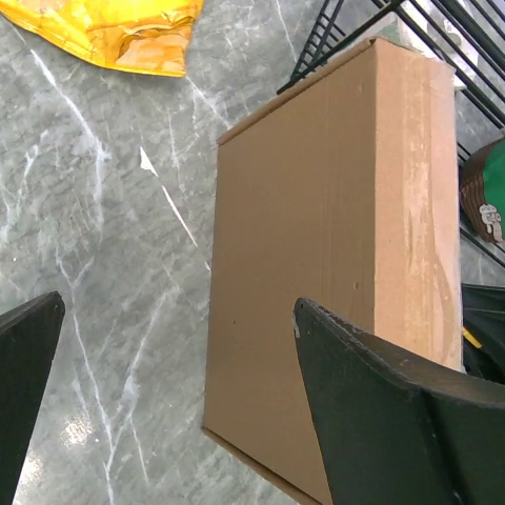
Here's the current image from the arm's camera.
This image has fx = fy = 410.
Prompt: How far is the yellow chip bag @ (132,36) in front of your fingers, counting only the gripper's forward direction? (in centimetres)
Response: Approx. 27.3 cm.

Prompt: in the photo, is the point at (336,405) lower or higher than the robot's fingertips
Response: Lower.

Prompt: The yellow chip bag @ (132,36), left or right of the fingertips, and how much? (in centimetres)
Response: 4.7 cm left.

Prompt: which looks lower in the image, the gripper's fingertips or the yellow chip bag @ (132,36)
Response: The gripper's fingertips.

